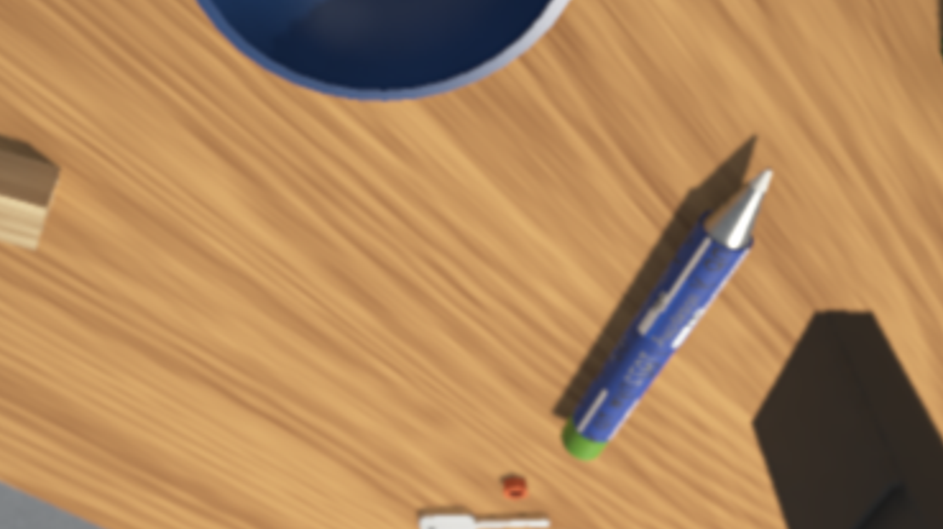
1. Where's the marker at (665, 318) relative to the claw, left or right? Format: JSON
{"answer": "right"}
2. For the key at (466, 525), what's the left/right correction for the gripper (cm)? Format: JSON Positive means left.
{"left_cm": -4.8}
3. How far do the fingertips need to slide left or right to match up with the nut at (514, 489) (cm)? Format: JSON Count left as positive.
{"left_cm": -6.5}
4. What is the depth gap between the gripper fingertips and the marker at (665, 318), along the approach direction only (cm)? Format: JSON
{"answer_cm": 11.7}
5. how far from pixel (750, 118) are the gripper tips right now
[cm] Format: JSON
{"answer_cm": 18.3}
